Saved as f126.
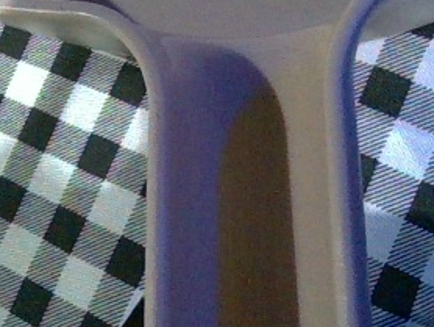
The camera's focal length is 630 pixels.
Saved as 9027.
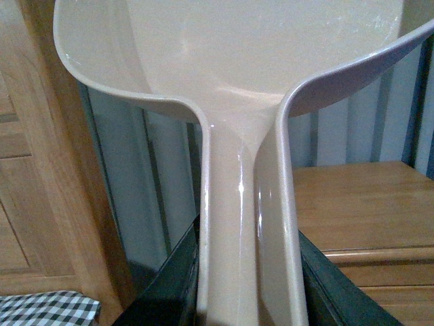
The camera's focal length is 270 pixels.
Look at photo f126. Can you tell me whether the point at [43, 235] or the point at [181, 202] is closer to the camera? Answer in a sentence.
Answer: Pretty sure it's the point at [181, 202].
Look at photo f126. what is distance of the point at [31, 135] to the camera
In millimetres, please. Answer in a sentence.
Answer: Its depth is about 175 mm.
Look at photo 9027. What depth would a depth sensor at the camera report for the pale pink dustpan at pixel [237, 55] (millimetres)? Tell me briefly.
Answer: Around 178 mm.
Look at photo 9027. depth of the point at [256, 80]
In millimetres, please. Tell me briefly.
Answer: Somewhere near 171 mm.
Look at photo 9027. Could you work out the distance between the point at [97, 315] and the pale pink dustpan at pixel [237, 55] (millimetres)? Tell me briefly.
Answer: About 478 mm apart.
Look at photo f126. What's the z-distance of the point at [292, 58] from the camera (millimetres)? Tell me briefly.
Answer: 101 mm, roughly.
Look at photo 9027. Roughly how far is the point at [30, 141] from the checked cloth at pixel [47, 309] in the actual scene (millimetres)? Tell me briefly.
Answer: roughly 286 mm
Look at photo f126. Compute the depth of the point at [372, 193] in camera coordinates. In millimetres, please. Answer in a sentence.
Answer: That's 146 mm.
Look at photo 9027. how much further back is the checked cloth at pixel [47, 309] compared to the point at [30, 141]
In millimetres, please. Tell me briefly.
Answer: 72 mm.
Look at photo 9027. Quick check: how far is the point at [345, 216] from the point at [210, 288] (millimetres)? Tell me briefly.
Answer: About 595 mm.
